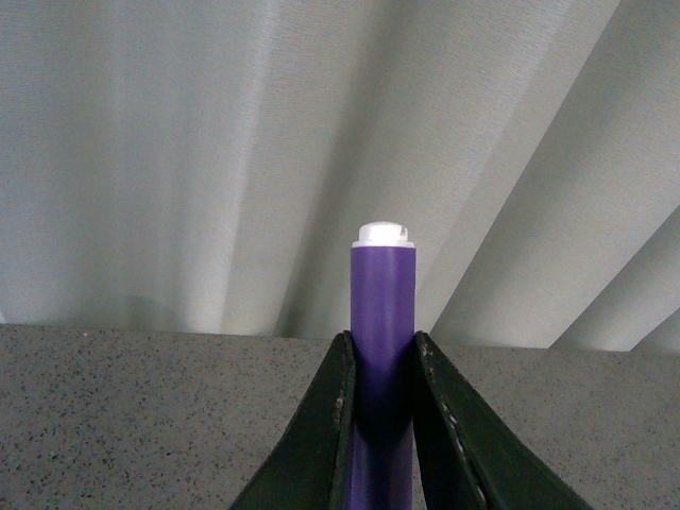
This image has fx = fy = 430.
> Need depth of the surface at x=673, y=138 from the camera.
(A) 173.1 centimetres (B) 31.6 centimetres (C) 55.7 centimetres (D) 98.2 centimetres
(B)
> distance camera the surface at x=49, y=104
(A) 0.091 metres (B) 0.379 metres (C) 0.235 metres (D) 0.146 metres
(C)
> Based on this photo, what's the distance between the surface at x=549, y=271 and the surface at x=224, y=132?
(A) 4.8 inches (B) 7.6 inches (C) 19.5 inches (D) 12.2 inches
(D)
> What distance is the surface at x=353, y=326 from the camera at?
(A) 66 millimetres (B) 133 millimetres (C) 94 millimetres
(C)
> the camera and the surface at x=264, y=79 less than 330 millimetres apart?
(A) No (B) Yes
(B)
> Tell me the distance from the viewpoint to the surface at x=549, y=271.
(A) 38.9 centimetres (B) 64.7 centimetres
(A)
